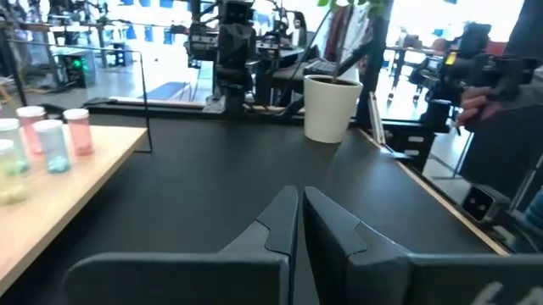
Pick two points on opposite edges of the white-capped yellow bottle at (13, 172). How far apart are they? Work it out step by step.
Real span ≈ 6.1 cm
Edges: (13, 143), (13, 202)
Span in the image = 202 − 143 = 59 px
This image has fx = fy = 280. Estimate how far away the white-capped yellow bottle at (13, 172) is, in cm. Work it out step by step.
Distance from the camera = focal length × real span / span in the image = 280 × 6.1 / 59 = 28.9 cm
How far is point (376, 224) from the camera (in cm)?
37.8
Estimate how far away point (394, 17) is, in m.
0.692
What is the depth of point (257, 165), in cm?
50.7
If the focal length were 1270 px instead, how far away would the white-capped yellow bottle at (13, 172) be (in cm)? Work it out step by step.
Distance from the camera = focal length × real span / span in the image = 1270 × 6.1 / 59 = 131.3 cm
